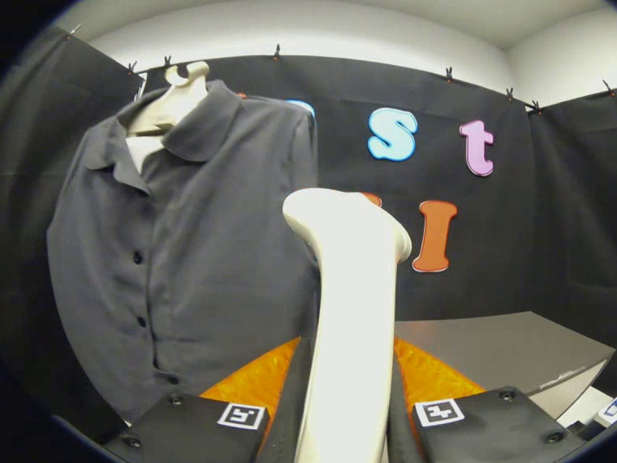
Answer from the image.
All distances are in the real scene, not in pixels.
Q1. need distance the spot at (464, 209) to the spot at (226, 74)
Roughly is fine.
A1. 125cm.

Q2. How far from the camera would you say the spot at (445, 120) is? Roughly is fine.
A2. 94cm.

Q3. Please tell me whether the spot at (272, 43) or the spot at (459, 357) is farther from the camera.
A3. The spot at (272, 43).

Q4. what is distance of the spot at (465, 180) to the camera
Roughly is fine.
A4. 93cm.

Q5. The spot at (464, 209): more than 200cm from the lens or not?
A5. No.

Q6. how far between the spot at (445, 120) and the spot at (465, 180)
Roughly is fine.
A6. 32cm.

